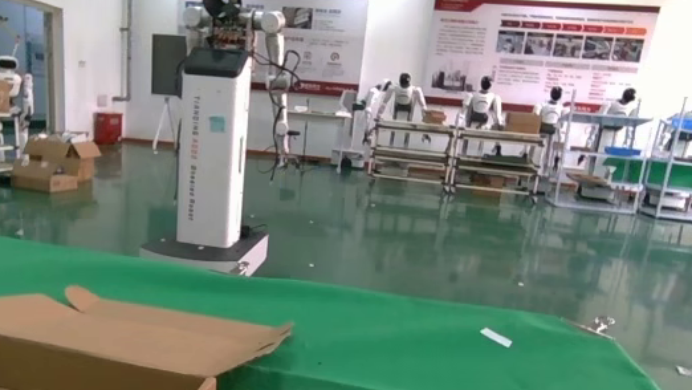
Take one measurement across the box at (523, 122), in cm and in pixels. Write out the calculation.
Actual span ~ 34.5 cm
Edges: (507, 121), (540, 124)
Span in the image = sqrt((540 - 507)**2 + (124 - 121)**2) = 33 px
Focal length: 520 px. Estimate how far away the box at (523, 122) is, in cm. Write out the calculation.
Depth = focal length * actual span / span in the image = 520 * 34.5 / 33 = 543.6 cm
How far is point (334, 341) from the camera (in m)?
0.625
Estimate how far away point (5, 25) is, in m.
5.351
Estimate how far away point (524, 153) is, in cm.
577.7
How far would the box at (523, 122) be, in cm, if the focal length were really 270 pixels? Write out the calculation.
Depth = focal length * actual span / span in the image = 270 * 34.5 / 33 = 282.3 cm
